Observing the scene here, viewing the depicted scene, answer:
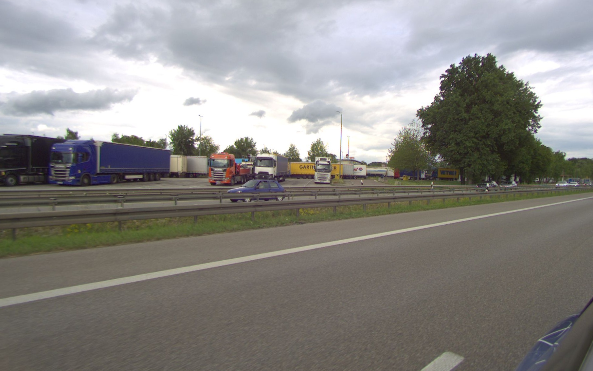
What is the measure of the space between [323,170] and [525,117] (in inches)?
1441

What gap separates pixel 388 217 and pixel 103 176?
27857 millimetres

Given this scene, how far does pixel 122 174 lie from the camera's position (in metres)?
33.8

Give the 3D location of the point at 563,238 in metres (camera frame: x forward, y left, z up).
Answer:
(8.65, -6.93, -1.31)

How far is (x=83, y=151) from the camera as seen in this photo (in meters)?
27.6

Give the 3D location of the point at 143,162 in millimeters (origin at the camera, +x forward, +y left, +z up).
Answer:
(36505, 17431, 2511)

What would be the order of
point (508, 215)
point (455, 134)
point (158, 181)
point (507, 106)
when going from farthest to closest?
point (455, 134) > point (507, 106) > point (158, 181) > point (508, 215)

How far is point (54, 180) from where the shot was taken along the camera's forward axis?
26.8 metres

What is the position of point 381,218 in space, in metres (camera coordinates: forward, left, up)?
(12.31, -3.17, -1.21)

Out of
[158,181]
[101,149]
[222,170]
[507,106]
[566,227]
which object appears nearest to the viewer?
[566,227]

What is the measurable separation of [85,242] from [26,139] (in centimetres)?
2683

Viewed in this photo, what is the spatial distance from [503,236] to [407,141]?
6297 cm

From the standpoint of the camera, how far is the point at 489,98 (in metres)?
54.3

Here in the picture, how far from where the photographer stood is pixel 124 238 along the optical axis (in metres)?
7.35

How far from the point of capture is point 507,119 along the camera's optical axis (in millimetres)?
53999

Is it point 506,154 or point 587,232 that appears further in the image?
point 506,154

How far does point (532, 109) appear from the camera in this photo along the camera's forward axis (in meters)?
57.0

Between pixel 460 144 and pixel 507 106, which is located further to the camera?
pixel 460 144

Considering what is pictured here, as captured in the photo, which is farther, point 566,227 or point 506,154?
point 506,154

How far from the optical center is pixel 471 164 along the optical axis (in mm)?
61662

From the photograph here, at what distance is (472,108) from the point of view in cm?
6137

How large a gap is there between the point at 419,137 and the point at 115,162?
177 feet

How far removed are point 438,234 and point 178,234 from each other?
687 cm
